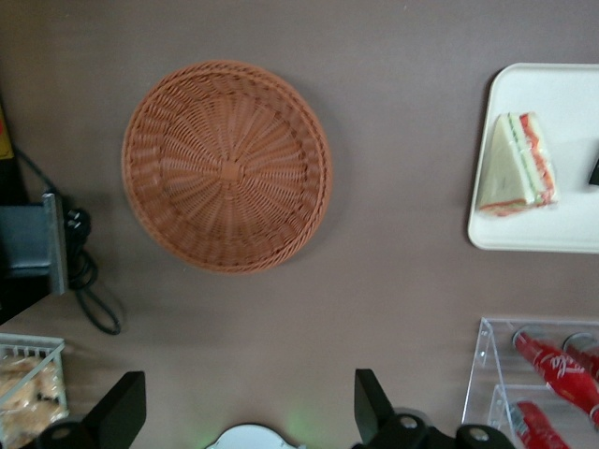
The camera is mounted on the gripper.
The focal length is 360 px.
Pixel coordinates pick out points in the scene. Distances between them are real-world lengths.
| spatial distance the spot at (190, 211) to the spot at (73, 370) | 40.9 cm |
| measured depth of the spot at (190, 211) | 56.2 cm |
| closest between the spot at (47, 116) and the spot at (78, 393) | the spot at (47, 116) |
